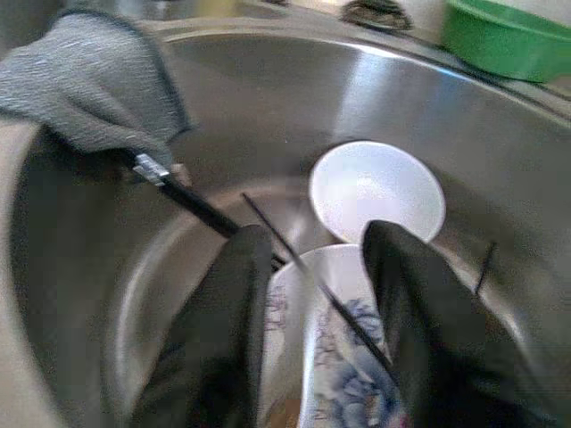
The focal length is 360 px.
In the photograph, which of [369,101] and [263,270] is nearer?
[263,270]

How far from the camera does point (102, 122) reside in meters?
0.17

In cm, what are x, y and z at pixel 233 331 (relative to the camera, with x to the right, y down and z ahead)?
(-0.9, 2.1, 6.1)

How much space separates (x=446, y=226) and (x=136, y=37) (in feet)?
1.00

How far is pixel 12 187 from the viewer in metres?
0.12

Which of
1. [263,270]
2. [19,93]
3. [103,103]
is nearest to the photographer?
[263,270]

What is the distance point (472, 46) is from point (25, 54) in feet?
1.05

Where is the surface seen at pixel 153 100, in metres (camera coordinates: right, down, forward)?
(-0.080, -0.066, 0.217)

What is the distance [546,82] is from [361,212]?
20.2 centimetres

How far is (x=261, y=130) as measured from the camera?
324 mm

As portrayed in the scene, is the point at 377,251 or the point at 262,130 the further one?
the point at 262,130

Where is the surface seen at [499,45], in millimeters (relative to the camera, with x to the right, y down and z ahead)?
(175, -135, 295)

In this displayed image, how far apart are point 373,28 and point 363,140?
106mm

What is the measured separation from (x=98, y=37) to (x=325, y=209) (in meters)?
0.22

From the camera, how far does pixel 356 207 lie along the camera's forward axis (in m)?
0.35

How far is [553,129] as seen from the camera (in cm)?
28.9

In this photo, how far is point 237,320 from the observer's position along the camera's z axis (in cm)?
6.2

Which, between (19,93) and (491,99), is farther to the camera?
(491,99)

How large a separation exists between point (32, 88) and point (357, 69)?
0.845 ft

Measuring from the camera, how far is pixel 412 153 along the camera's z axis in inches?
13.96

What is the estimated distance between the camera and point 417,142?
1.143ft

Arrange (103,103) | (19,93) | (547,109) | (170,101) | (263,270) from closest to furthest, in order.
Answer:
(263,270), (19,93), (103,103), (170,101), (547,109)

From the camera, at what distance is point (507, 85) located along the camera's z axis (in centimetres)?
31.5
